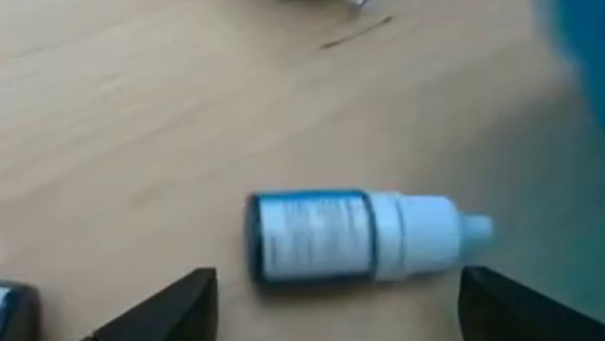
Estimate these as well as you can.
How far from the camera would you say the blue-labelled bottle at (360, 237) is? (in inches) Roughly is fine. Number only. 4
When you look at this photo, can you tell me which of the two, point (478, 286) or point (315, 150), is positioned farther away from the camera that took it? point (315, 150)
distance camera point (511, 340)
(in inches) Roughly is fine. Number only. 3
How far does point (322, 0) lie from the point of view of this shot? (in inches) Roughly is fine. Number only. 6
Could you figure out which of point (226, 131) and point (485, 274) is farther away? point (226, 131)
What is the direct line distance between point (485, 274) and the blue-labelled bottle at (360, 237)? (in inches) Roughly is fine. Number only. 1
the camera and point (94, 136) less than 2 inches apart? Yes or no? No.
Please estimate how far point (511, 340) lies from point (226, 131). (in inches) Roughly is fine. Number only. 3
